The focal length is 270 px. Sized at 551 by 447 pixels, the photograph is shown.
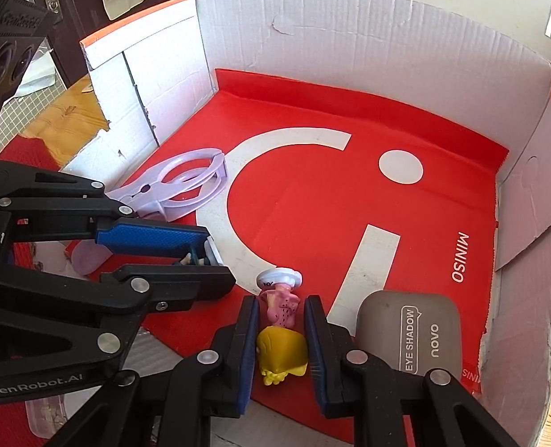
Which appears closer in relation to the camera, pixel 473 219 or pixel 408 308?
pixel 408 308

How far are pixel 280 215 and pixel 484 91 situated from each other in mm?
161

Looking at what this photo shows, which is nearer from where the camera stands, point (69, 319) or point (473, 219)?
point (69, 319)

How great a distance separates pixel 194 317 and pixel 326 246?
3.08 inches

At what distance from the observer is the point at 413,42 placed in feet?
0.44

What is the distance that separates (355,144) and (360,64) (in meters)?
0.06

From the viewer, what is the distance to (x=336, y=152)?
7.32 inches

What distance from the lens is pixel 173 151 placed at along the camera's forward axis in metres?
0.20

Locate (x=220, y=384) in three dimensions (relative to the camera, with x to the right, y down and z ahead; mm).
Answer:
(-16, 46, 68)

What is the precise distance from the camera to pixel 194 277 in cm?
10.7

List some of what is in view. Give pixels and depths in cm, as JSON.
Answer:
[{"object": "grey eye-shadow case", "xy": [410, 332], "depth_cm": 9.4}, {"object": "red liner", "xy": [304, 217], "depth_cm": 15.7}]

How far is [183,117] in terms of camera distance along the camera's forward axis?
221mm

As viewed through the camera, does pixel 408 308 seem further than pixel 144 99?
No

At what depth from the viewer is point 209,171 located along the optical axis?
0.16 meters

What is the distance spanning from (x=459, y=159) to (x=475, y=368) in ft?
0.48

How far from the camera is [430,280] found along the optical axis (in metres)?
0.13

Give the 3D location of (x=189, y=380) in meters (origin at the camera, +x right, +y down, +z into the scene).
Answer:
(-0.024, 0.043, 0.064)

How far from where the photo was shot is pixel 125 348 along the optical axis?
0.07 metres
